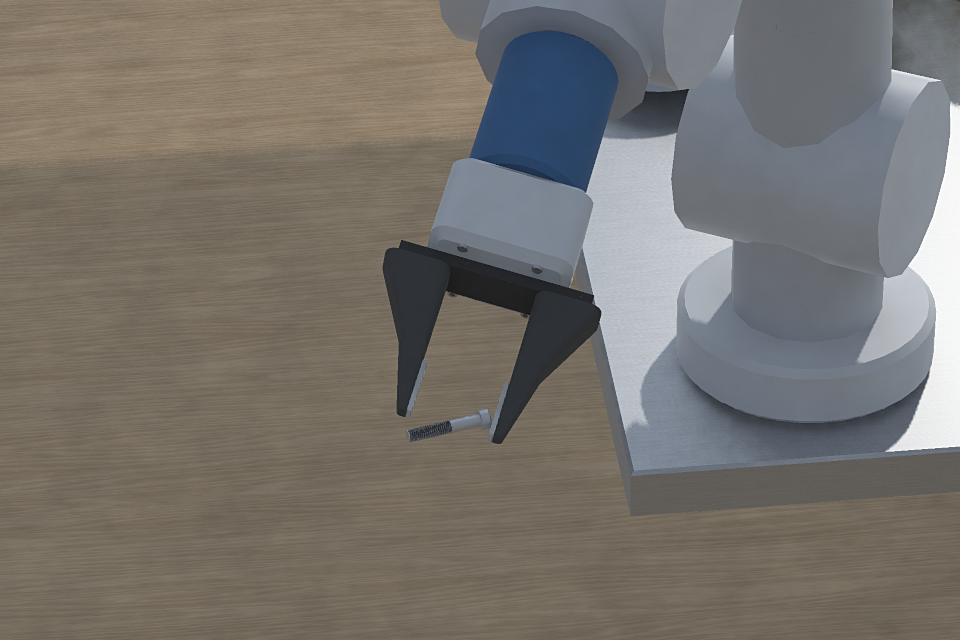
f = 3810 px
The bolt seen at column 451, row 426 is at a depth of 1.6 m.
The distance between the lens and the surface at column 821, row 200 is 2.0 m.
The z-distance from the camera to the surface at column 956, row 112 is 2.3 m.
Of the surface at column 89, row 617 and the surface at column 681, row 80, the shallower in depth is the surface at column 681, row 80.
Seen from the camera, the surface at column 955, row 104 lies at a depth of 2.3 m.
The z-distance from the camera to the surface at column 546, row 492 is 3.2 m.
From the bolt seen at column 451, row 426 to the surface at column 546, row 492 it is 1.5 m.
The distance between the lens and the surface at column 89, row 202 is 3.6 m.
